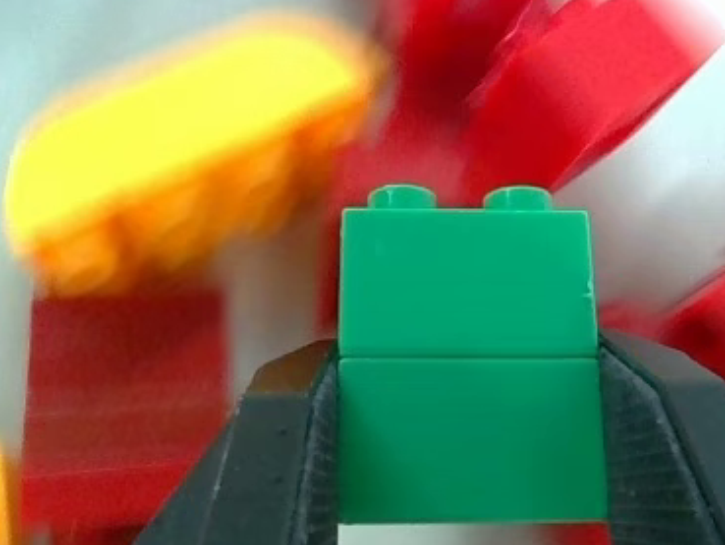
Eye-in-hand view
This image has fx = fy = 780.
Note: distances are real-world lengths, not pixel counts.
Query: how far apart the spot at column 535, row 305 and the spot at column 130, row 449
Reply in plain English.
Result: From the spot at column 535, row 305 to the spot at column 130, row 449 it is 0.063m.
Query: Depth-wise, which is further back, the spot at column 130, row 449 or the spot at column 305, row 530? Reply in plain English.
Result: Out of the spot at column 130, row 449 and the spot at column 305, row 530, the one further from the camera is the spot at column 130, row 449.
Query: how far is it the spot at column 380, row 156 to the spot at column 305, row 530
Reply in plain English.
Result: A straight line from the spot at column 380, row 156 to the spot at column 305, row 530 would be 0.081m long.
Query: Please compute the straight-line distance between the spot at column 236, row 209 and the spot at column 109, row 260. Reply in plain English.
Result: The Euclidean distance from the spot at column 236, row 209 to the spot at column 109, row 260 measures 0.022m.
